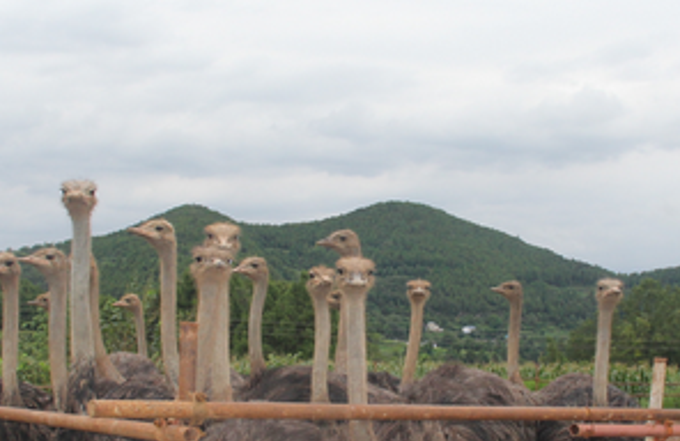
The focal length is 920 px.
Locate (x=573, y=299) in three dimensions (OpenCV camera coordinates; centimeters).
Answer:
(1360, 464, 5257)

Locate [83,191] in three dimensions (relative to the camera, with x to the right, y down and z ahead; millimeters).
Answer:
(-1342, -140, 5029)

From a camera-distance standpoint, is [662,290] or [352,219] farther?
[352,219]

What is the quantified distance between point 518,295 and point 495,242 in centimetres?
5808

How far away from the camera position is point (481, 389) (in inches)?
207

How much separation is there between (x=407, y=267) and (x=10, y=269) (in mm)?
47298

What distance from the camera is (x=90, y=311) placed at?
520 centimetres

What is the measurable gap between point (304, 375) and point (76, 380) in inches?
45.9

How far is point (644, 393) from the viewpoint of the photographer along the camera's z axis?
2077cm

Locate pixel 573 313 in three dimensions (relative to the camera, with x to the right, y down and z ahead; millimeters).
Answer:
(12923, 5169, 49910)

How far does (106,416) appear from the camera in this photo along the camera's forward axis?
279 cm

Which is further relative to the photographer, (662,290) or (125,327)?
(662,290)

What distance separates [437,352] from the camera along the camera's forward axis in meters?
26.3

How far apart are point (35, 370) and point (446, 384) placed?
15.2 m

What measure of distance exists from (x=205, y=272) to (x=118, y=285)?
33.0 meters

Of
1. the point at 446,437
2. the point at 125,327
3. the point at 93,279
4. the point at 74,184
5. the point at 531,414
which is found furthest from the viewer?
the point at 125,327

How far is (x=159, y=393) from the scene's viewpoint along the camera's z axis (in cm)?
506

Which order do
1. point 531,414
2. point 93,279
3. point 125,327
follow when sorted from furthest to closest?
point 125,327
point 93,279
point 531,414

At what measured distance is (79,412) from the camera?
14.7 feet

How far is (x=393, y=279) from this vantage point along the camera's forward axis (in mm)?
48212

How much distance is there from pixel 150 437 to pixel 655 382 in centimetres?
220

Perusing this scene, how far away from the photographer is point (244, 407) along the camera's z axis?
9.18ft

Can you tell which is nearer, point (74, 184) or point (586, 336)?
point (74, 184)
